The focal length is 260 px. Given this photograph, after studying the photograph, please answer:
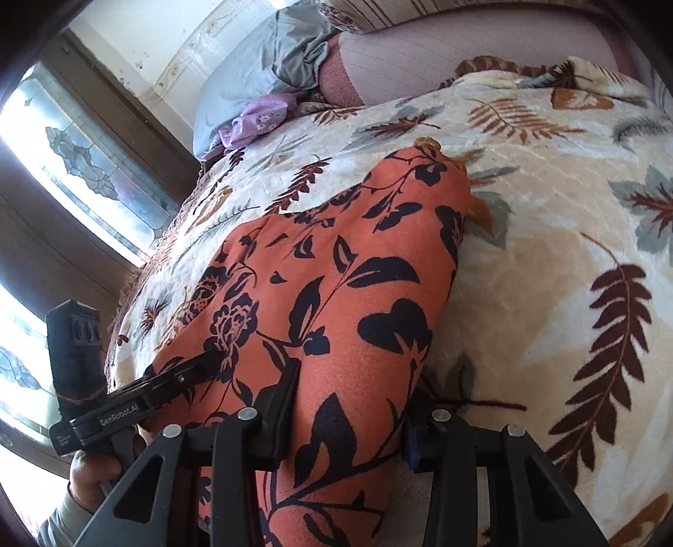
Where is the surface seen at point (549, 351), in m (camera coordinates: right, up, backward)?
(0.112, -0.031, -0.105)

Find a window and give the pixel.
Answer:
(84, 160)

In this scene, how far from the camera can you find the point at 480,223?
16.8 centimetres

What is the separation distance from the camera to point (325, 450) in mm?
73

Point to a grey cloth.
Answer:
(269, 55)

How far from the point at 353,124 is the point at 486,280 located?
1.258 feet

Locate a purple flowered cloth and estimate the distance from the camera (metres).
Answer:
[257,118], 0.502 metres

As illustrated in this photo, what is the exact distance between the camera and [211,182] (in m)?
0.590

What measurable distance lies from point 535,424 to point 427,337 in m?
0.079

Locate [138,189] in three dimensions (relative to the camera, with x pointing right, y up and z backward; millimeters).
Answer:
(-864, 447, -781)

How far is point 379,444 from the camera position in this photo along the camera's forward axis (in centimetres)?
7.6

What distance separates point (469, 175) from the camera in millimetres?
200

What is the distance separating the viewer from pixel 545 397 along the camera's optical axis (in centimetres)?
9.4

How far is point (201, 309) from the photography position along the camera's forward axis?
227mm

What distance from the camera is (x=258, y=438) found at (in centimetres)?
7.3

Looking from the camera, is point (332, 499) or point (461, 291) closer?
point (332, 499)

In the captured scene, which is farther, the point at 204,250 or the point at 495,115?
the point at 204,250

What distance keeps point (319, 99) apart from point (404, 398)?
0.673m

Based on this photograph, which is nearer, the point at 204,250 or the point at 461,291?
the point at 461,291

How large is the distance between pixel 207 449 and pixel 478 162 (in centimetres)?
29.2
